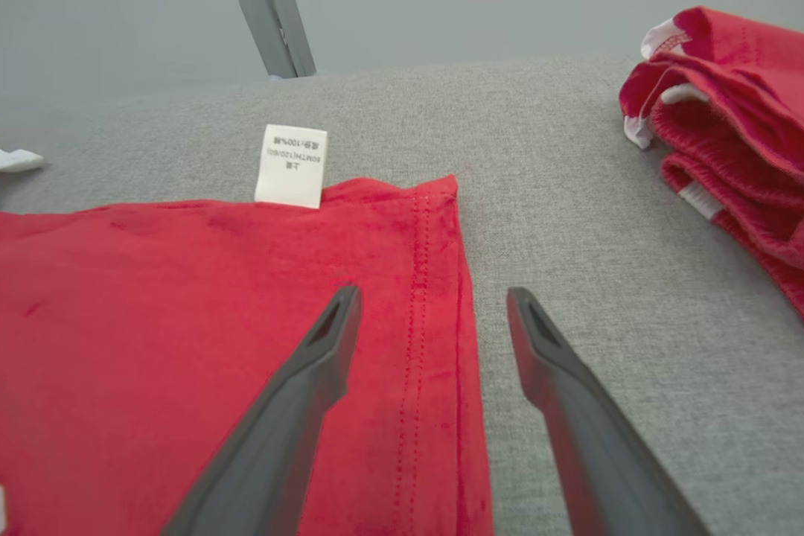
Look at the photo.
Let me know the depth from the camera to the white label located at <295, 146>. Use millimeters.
149 mm.
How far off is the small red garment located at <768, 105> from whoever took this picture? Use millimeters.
116 mm.
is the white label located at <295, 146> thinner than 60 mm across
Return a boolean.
True
